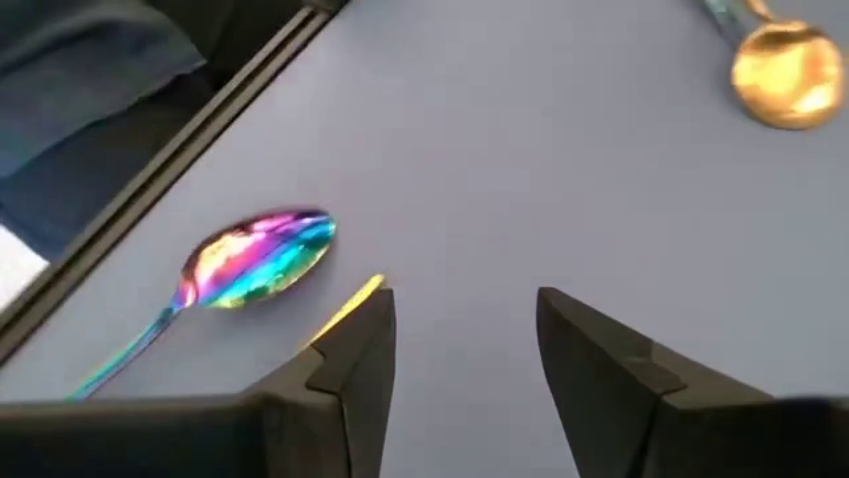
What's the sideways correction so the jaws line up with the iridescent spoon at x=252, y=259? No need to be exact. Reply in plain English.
The sideways correction needed to align the end effector with the iridescent spoon at x=252, y=259 is 8 cm to the left.
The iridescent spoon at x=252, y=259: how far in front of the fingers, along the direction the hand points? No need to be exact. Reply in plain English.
The forward offset of the iridescent spoon at x=252, y=259 from the gripper's fingertips along the gripper's axis is 7 cm.
